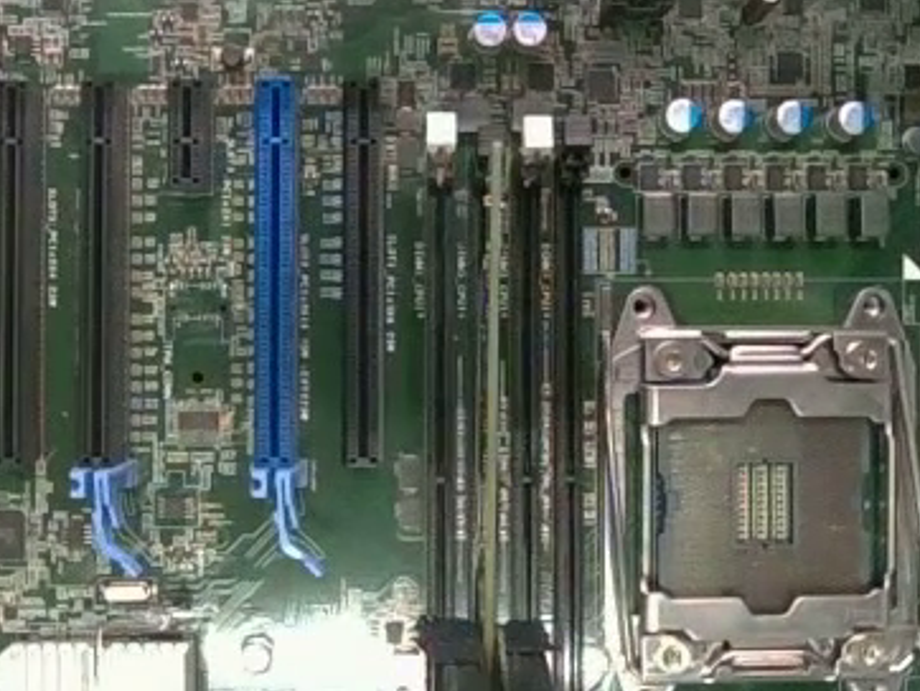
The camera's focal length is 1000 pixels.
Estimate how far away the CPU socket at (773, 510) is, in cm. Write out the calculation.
Real size ≈ 8.3 cm
Edges: (773, 328), (773, 679)
Apparent size = 679 - 328 = 351 px
Distance = focal length × real size / apparent size = 1000 × 8.3 / 351 = 23.6 cm
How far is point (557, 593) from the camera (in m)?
0.238
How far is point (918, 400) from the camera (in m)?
0.243
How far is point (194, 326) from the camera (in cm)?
24.0
